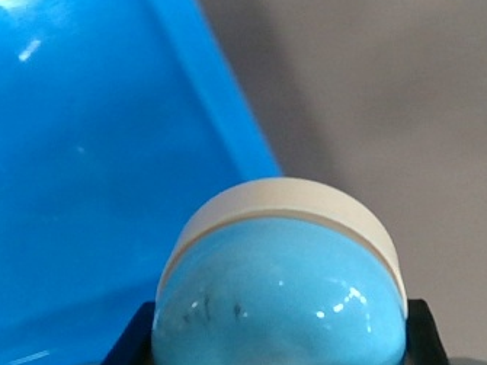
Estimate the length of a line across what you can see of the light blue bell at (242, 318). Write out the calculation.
Real span ~ 5.6 cm
Endpoints: (154, 314), (404, 326)
Span in the image = sqrt((404 - 154)**2 + (326 - 314)**2) = 250 px
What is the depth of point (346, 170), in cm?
26.3
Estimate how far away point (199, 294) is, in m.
0.118
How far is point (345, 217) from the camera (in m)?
0.134
